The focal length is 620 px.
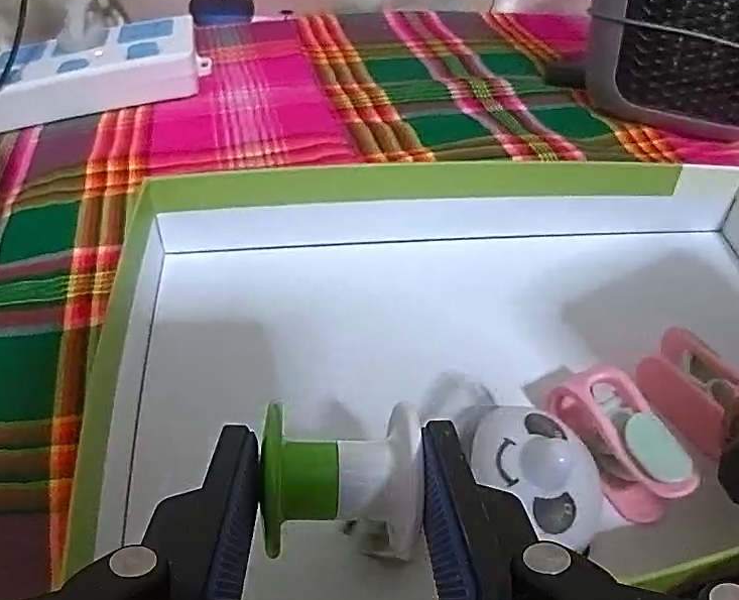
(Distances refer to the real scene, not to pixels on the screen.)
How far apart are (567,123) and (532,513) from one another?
0.244m

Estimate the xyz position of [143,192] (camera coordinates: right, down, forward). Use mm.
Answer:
(-75, -36, 196)

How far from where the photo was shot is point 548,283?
0.723 feet

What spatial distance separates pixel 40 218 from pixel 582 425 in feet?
0.745

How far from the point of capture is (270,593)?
0.142m

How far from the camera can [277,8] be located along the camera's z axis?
1.349 feet

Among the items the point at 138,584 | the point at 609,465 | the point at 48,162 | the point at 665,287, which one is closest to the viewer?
the point at 138,584

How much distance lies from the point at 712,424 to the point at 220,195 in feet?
0.581

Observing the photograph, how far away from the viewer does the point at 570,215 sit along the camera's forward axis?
0.230 m

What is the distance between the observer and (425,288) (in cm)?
21.6

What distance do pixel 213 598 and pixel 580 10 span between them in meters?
0.512

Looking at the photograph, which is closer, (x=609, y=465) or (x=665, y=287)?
(x=609, y=465)

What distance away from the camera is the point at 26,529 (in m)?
0.145

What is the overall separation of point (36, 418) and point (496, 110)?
0.892 ft

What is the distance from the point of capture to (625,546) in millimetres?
150

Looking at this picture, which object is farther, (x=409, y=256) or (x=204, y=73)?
(x=204, y=73)

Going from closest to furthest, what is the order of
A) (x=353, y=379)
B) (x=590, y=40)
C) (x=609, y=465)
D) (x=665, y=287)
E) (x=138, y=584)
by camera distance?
(x=138, y=584) → (x=609, y=465) → (x=353, y=379) → (x=665, y=287) → (x=590, y=40)

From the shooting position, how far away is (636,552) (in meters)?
0.149

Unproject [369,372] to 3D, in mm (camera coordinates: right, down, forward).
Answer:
(0, 22, 190)

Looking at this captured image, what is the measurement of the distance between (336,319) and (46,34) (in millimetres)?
320

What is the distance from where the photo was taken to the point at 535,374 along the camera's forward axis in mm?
192

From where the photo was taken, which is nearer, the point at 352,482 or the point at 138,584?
the point at 138,584

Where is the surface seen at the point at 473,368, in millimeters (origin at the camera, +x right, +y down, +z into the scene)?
(33, 22, 193)
